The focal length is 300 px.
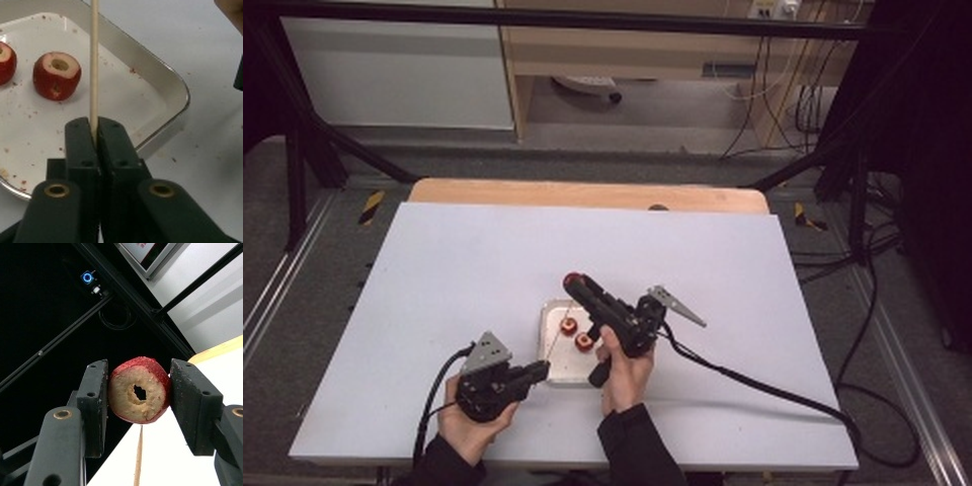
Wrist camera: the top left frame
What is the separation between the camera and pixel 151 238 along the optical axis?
0.064 m

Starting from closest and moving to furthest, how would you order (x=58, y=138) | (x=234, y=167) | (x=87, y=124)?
(x=87, y=124)
(x=58, y=138)
(x=234, y=167)

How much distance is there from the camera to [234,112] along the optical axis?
25.4cm

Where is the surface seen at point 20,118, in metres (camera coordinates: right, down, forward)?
(-0.059, -0.002, 0.168)

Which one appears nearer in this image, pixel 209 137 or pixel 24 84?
pixel 24 84

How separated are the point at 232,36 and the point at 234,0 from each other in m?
0.219

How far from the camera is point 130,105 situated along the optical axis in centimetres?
21.1

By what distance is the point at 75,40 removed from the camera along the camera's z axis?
0.777 ft

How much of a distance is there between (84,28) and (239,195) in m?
0.167

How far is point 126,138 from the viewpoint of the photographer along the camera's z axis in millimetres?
89

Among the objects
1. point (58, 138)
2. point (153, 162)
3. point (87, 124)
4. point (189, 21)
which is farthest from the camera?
point (189, 21)

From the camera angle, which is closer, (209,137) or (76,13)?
(209,137)

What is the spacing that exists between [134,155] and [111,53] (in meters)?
0.174

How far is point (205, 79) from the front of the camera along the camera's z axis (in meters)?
0.272

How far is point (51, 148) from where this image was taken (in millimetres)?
163

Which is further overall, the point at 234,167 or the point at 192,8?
the point at 192,8

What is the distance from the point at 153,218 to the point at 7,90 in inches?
5.64

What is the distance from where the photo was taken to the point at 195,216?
2.52 inches

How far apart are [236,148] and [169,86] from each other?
2.49 inches

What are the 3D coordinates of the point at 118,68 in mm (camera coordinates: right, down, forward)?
(-4, -40, 233)

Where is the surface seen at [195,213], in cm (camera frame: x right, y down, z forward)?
(1.5, 1.9, 6.5)

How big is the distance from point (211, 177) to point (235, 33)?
0.210 metres

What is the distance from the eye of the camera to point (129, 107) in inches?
8.24
